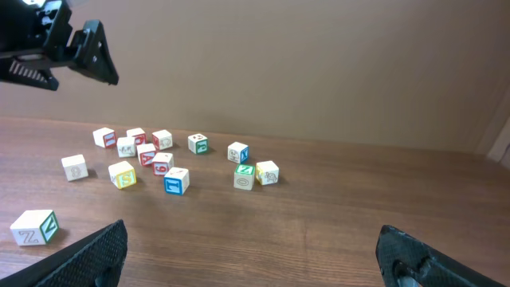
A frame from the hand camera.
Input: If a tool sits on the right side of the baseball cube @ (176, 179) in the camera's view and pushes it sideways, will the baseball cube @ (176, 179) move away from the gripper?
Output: Yes
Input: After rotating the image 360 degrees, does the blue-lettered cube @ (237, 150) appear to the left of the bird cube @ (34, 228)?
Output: No
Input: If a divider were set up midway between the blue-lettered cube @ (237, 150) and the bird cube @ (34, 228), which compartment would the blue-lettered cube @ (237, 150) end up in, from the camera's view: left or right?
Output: Right
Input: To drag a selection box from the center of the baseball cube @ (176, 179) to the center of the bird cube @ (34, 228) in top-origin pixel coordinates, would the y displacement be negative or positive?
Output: Positive
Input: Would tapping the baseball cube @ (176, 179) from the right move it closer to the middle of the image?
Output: No
